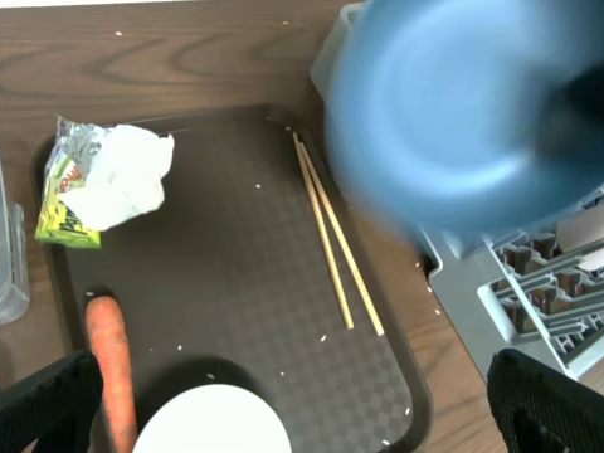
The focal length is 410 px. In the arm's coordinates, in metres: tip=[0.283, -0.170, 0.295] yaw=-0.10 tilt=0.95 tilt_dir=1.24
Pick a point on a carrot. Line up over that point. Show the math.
Carrot: at (105, 315)
Going straight down, the gripper lands at: (194, 408)
Gap right in the image ≈ -0.080 m
Gap up in the image ≈ 0.070 m
Image right, in the arm's axes = (cos(yaw), sin(yaw)) = (cos(-0.10), sin(-0.10)) = (0.995, -0.100)
Image up, in the arm's axes = (-sin(yaw), cos(yaw)) = (0.100, 0.995)
Move = gap right × image right + gap up × image up = -0.080 × (0.995, -0.100) + 0.070 × (0.100, 0.995) = (-0.073, 0.078) m
Target = tip + move = (0.283, -0.170) + (-0.073, 0.078) = (0.210, -0.092) m
Distance to move = √((-0.073)² + 0.078²) = 0.107 m
Lined up before the move (within 0.02 m)? 0.107 ≥ 0.02, so no
